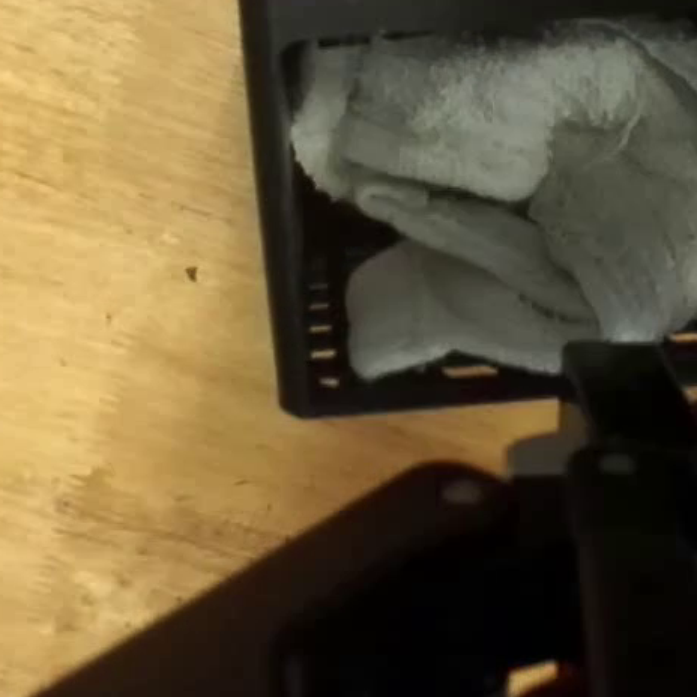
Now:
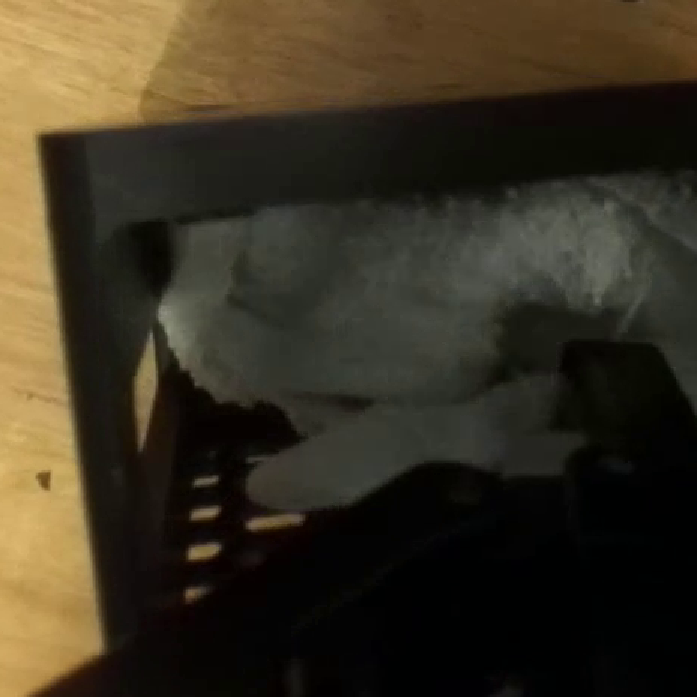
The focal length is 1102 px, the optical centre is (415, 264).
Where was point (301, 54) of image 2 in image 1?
out of view
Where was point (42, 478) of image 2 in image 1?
[191, 272]
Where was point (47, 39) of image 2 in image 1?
out of view
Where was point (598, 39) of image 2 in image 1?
out of view
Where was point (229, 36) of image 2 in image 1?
out of view
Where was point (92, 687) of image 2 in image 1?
on the gripper
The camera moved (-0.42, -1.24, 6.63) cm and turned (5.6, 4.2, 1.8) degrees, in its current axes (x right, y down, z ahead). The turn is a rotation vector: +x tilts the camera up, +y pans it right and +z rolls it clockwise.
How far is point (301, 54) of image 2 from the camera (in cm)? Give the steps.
Same point in image 1: out of view, so can't triangulate
Depth ≈ 24.9 cm
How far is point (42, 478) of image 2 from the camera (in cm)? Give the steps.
Same point in image 1: (191, 272)
Lens distortion: small
With the camera's turn undone = (191, 272) rotated by (-5.6, -4.2, -1.8) degrees = (106, 390)
Shift in y = 390 - 478 = -88 px
Pixels from centre = 390 - 264 = 126 px
Depth = (focal length × move down - pixels from centre × move ahead) / shift = (1102 × (-1.24) - 126 × 6.63) / (-88) = (-1366.48 - 835.38) / (-88) = -2201.86 / (-88) = 25.0 cm
